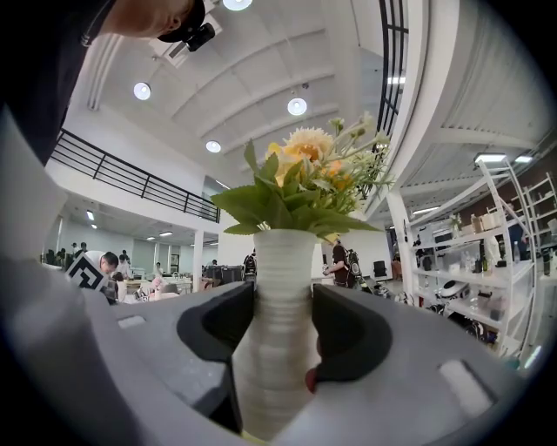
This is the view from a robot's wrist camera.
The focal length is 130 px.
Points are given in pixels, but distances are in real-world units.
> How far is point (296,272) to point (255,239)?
It's about 0.05 meters.
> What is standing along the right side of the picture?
White shelving with various items on it
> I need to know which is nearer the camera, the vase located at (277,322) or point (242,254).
The vase located at (277,322) is nearer the lens.
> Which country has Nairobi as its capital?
Kenya
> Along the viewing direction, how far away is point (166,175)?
That's 3.44 meters.
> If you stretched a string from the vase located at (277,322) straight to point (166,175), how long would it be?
About 5.32 meters, straight-line.
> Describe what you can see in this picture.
A dark gripper is around a pale, ribbed vase holding flowers and green leaves. Behind it is a big open room with round ceiling lights, a railed upper level and several people in the background. Part of a person is also visible close to the camera.
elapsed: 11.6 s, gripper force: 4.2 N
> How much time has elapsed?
11.6 s
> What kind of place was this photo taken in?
It was taken in a large, bright indoor workspace with a high white ceiling.
